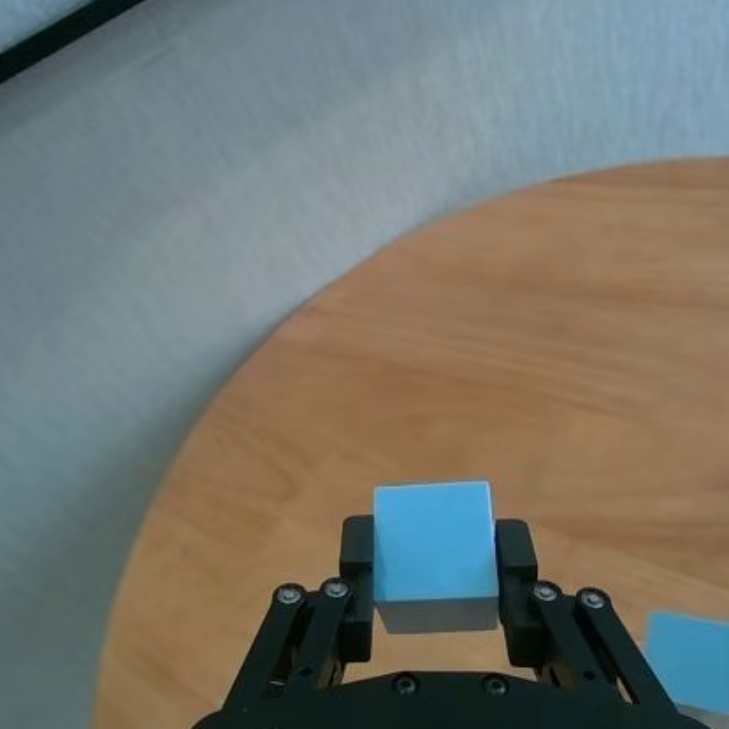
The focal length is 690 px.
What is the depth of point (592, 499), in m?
0.354
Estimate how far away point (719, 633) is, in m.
0.240
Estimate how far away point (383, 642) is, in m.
0.342
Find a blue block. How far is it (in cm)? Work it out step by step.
Location: (433, 527)
Opposite edges: (430, 483), (438, 631)
Apparent span = √((438 − 430)² + (631 − 483)²) = 148 px
True span ≈ 3.6 cm
Depth = focal length × true span / apparent span = 690 × 3.6 / 148 = 16.8 cm
